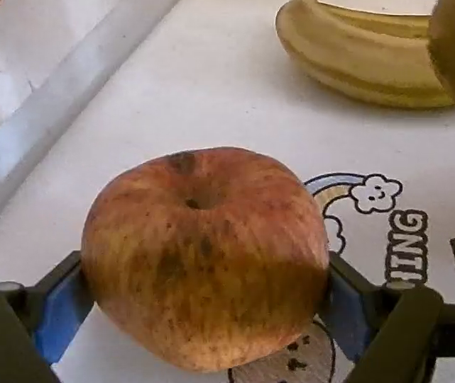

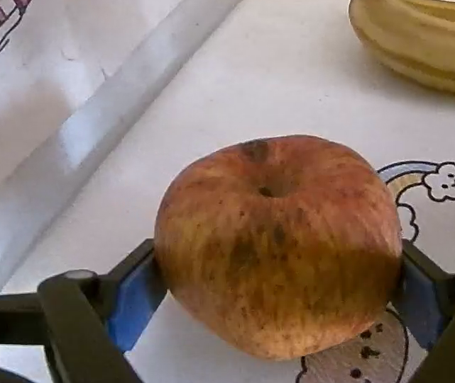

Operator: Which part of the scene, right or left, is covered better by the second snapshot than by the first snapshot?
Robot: left
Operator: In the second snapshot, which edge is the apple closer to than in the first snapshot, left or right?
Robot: right
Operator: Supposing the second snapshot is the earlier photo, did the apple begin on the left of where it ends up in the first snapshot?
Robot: no
